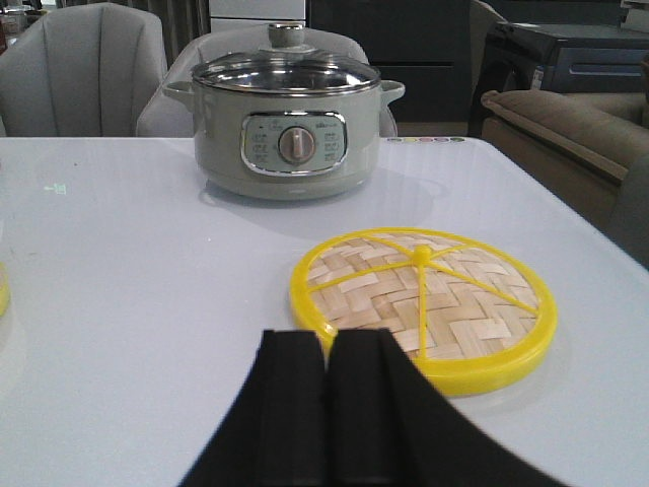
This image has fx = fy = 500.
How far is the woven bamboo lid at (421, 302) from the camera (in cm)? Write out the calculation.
Actual span ≈ 21.2 cm
Edge pixels: (304, 257), (545, 349)
Span in pixels = √((545 - 304)² + (349 - 257)²) = 258 px
Depth = focal length × actual span / span in pixels = 500 × 21.2 / 258 = 41.1 cm
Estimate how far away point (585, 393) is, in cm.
34.9
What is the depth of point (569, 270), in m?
0.495
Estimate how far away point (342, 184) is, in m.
0.603
